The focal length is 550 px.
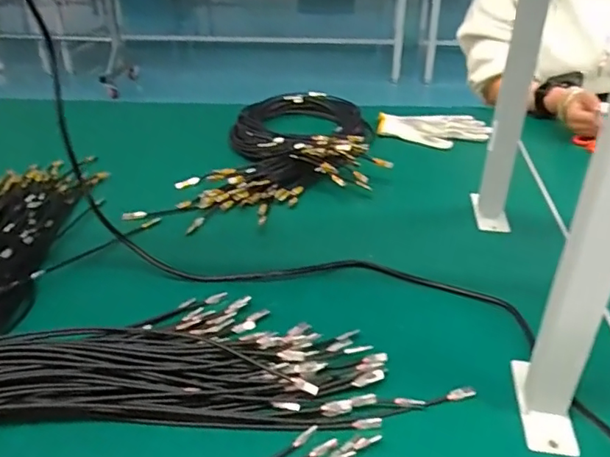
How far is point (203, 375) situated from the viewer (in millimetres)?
511

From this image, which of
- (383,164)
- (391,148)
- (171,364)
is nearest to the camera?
(171,364)

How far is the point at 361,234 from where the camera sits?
29.29 inches

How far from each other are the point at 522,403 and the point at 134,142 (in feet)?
2.752

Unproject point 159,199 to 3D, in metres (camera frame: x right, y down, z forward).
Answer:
(-0.304, -0.061, 1.148)

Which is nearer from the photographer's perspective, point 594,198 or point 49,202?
point 594,198

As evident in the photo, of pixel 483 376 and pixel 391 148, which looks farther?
pixel 391 148

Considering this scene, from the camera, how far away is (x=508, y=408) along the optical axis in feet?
1.581

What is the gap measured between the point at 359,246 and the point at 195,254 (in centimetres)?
21.3

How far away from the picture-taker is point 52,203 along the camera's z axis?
0.814m

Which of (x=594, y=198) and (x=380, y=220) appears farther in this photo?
(x=380, y=220)

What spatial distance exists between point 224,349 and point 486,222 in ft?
1.341

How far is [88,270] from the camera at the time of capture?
2.174 ft

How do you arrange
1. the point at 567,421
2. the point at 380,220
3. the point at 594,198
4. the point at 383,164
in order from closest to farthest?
the point at 594,198, the point at 567,421, the point at 380,220, the point at 383,164

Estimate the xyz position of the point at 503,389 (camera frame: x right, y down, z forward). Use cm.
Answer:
(18.0, 14.6, 49.9)

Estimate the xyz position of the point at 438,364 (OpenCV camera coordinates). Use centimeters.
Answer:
(12.8, 13.0, 52.6)

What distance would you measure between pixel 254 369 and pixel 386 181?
419 mm

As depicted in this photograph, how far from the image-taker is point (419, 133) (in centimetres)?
100.6

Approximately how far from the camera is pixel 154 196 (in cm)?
113.6

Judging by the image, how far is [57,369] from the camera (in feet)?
1.705

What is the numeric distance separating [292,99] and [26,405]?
2.615 ft

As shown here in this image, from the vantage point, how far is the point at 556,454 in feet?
1.460

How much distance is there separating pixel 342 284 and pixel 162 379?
219 mm
